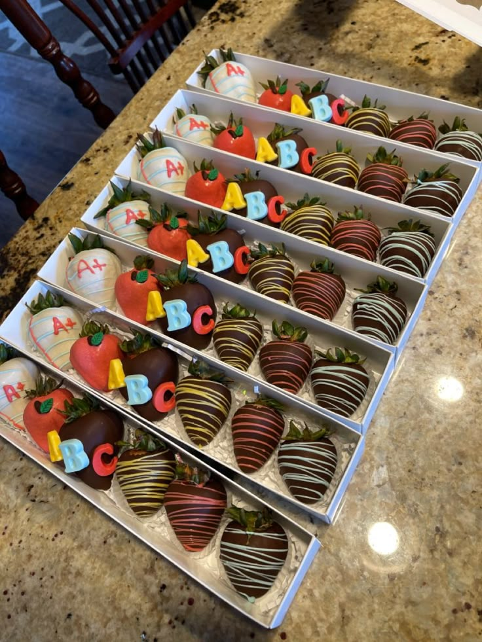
The photo places the apple-shaped red strawberry seen at column 45, row 410 at a depth of nineteen inches.
In the real scene, the dark chocolate dipped strawberry seen at column 253, row 552 and the apple-shaped red strawberry seen at column 45, row 410 are separated by six inches, point to point.
A ruler laid along the apple-shaped red strawberry seen at column 45, row 410 would read about two inches.
The camera sees the dark chocolate dipped strawberry seen at column 253, row 552 at a depth of sixteen inches.
